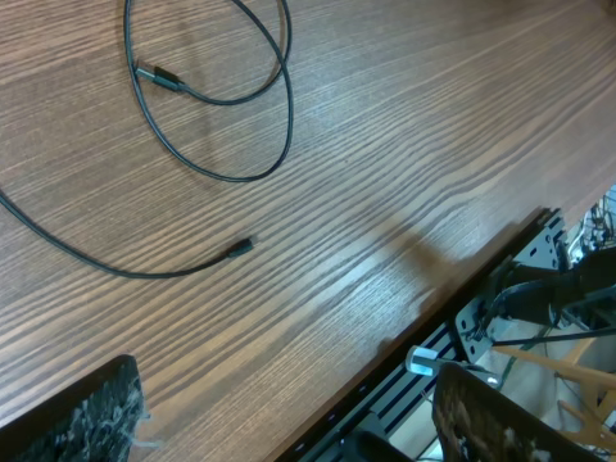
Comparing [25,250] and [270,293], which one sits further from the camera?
[270,293]

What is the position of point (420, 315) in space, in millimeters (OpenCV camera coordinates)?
(120, 90, 451)

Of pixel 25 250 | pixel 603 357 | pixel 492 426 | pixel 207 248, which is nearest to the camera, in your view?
pixel 492 426

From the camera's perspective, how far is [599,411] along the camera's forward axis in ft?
6.748

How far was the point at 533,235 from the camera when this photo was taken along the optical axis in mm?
517

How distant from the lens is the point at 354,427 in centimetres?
38.0

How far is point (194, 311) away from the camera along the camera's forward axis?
31.7 cm

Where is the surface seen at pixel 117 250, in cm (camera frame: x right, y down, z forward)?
(-13.3, 1.4, 28.5)

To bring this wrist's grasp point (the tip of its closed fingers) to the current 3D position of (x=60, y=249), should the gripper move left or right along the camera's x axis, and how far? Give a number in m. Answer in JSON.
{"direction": "left", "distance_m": 0.158}

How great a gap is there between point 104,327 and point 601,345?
253.5cm

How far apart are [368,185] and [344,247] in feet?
0.211

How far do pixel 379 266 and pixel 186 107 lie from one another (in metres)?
0.232

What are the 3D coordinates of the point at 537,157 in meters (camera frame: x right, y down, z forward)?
(0.299, -0.096, 0.551)

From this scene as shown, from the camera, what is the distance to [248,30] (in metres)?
0.328

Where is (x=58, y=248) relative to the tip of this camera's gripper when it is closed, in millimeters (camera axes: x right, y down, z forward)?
(-159, -23, 170)

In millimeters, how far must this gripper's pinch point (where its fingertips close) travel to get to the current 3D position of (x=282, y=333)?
271

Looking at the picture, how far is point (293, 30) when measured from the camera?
34.9 centimetres

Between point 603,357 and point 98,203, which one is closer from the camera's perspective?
point 98,203

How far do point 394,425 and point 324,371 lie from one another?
9.9 centimetres

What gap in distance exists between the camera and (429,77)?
43.6cm

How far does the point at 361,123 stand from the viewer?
39.2 centimetres

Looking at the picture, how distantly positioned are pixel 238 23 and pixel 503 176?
36.4cm

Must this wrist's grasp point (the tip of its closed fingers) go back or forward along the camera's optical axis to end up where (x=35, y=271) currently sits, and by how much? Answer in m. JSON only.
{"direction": "forward", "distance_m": 0.164}

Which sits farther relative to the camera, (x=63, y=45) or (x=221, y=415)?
(x=221, y=415)

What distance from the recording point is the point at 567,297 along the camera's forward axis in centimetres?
41.0

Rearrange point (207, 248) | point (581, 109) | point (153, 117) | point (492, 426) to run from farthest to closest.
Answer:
point (581, 109)
point (207, 248)
point (153, 117)
point (492, 426)

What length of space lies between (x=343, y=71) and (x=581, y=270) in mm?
297
